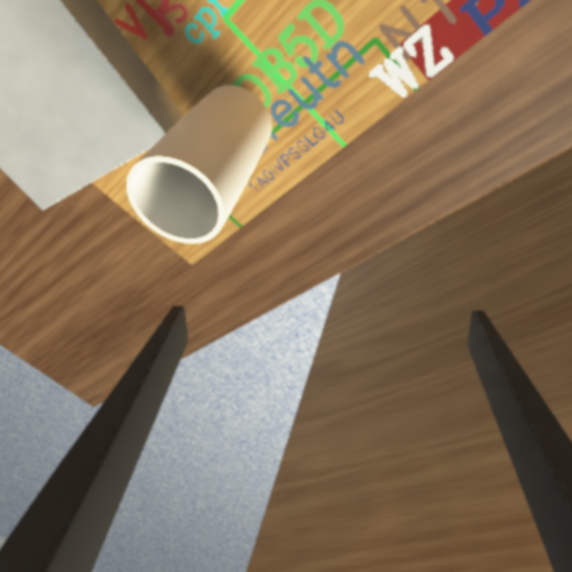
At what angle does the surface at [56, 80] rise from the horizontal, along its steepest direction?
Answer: About 0°.
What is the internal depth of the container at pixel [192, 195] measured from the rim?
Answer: About 3 inches.
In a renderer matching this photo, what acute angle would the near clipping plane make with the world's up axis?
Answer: About 44°.
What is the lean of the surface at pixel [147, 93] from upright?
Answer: About 0°.
